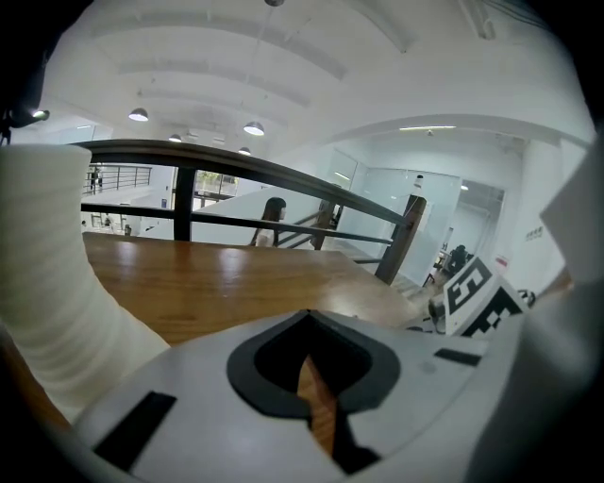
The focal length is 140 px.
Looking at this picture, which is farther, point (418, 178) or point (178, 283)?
point (418, 178)

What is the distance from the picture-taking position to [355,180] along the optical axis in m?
3.70

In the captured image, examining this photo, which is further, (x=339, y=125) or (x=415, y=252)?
(x=415, y=252)

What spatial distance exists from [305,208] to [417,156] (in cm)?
291.2

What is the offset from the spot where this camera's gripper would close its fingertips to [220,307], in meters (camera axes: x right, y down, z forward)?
(-0.148, 0.058, 0.096)

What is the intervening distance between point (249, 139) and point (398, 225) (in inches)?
218.50

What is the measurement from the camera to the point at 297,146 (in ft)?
10.75

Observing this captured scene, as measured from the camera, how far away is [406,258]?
2.85 metres

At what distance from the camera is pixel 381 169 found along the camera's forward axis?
131.55 inches

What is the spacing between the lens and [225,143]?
13.793ft

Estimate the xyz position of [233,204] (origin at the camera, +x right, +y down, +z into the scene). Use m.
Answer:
(-0.894, -0.468, 1.677)

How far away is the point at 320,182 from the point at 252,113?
15.757 ft

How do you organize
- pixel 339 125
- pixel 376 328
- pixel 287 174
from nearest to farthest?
pixel 376 328, pixel 287 174, pixel 339 125

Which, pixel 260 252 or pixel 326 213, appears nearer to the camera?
pixel 260 252

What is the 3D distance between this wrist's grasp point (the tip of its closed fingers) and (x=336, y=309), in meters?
0.20

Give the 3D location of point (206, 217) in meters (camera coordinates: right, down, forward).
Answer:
(-0.350, -0.085, 0.451)

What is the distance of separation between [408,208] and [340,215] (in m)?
2.69

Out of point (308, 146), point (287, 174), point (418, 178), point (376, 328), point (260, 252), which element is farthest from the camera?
point (308, 146)

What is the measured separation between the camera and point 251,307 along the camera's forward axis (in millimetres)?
230

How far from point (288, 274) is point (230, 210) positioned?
1.64 meters

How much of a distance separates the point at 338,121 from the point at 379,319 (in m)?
2.93

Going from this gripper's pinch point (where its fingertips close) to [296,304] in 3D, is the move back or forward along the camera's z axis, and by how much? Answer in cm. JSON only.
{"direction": "forward", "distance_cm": 15.9}

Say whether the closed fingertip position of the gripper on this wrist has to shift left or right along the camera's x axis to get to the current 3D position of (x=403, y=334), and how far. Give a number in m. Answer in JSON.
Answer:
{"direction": "right", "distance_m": 0.043}

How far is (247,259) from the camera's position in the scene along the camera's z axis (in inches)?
14.88

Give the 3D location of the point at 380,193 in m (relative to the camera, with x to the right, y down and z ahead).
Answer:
(2.020, -1.241, 3.385)

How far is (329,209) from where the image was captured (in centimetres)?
230.1

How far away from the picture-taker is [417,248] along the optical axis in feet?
8.68
